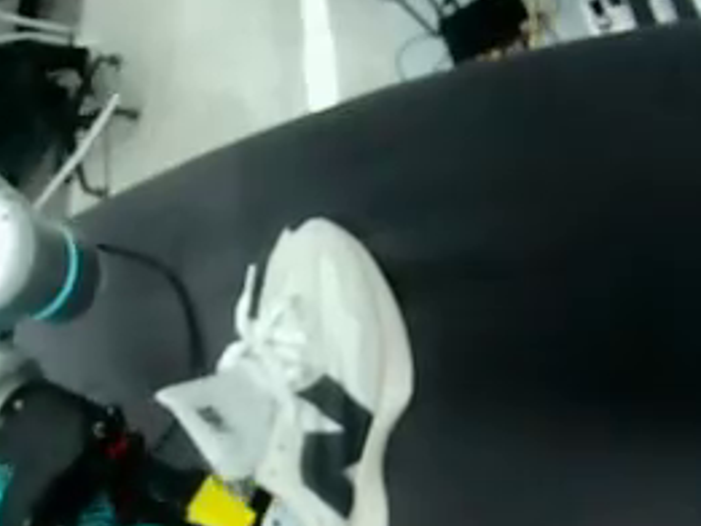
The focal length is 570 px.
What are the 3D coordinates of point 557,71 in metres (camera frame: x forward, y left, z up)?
(0.346, -0.143, 0.127)

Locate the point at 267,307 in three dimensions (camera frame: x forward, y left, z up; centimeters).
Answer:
(39.9, 5.9, -3.1)

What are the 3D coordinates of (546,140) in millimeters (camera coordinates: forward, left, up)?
(351, -131, 81)

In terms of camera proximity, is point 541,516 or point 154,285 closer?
point 541,516

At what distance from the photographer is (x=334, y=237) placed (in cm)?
40.8

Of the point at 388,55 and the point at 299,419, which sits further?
the point at 388,55

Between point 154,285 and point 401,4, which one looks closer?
point 154,285

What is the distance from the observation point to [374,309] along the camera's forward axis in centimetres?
39.3

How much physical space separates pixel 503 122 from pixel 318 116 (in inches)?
6.81

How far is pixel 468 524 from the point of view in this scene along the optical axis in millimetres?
355

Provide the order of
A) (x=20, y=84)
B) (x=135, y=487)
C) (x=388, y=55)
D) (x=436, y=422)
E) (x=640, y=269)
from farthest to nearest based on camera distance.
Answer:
(x=20, y=84)
(x=388, y=55)
(x=436, y=422)
(x=135, y=487)
(x=640, y=269)

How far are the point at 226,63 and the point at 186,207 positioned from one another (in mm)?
1387

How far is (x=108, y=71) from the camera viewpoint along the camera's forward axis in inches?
93.47

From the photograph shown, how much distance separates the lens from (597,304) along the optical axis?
1.057 feet

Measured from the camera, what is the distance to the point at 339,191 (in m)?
0.46

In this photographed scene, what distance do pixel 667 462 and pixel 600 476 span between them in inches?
1.77

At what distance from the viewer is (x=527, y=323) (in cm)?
35.0

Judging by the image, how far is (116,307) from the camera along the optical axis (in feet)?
2.22

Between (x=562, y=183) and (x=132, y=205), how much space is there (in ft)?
1.69

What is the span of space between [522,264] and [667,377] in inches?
4.60

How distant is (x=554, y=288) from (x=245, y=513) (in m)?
0.24

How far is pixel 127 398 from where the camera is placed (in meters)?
0.64

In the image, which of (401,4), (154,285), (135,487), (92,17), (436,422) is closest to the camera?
(135,487)
